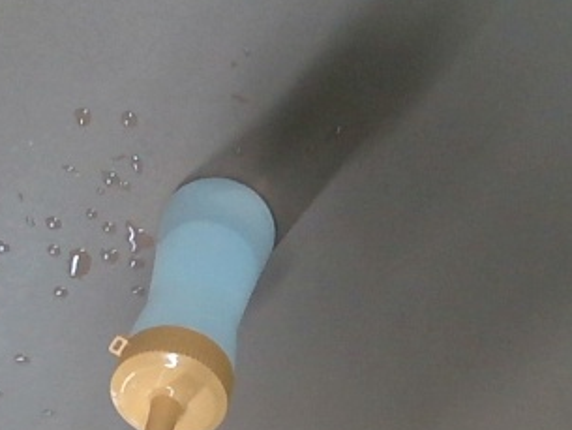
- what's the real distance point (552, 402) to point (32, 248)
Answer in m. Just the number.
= 0.364
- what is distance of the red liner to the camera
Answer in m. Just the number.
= not found
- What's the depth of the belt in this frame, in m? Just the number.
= not visible
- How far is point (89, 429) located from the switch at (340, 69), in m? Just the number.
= no switch in view
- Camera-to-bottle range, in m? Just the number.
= 0.308
